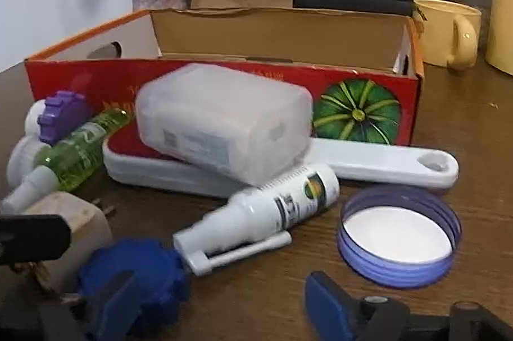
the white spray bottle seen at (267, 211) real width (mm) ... 34
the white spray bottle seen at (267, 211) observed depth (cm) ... 21.2
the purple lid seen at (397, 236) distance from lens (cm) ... 21.0
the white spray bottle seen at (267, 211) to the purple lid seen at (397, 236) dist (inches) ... 2.9
